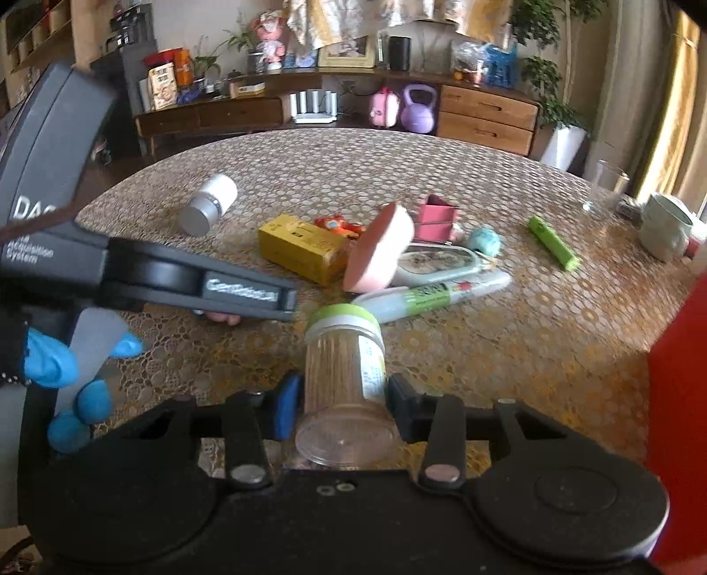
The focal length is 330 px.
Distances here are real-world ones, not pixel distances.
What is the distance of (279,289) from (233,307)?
0.075 feet

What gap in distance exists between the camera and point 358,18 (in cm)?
128.5

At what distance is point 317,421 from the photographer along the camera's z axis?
0.362 ft

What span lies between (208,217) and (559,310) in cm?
33.4

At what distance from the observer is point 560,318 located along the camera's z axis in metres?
0.236

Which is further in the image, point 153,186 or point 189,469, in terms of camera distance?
point 153,186

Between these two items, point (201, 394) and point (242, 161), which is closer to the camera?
point (201, 394)

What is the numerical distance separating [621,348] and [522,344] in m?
0.110

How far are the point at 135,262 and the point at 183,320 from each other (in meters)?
0.152

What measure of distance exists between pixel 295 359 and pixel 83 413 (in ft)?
0.446

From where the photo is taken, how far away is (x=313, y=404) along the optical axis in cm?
11.6

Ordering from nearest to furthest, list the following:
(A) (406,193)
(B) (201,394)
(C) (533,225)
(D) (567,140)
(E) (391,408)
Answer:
(E) (391,408), (B) (201,394), (C) (533,225), (A) (406,193), (D) (567,140)

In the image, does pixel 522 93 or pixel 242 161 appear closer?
pixel 242 161

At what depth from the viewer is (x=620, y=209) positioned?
0.382m

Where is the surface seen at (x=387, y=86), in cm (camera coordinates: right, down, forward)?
(21.5, -113.9, 146.6)

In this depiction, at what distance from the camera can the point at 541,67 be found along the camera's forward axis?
45.08 inches

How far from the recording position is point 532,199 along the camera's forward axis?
15.18 inches

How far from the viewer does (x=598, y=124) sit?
1.166 metres

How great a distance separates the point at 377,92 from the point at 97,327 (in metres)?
1.773

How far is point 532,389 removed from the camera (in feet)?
0.628

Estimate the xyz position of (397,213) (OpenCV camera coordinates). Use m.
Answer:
(0.035, -0.062, 0.223)

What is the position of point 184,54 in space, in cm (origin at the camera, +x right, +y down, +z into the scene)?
(-111.1, -168.5, 156.2)

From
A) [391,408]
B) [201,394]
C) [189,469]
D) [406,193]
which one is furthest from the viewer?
[406,193]
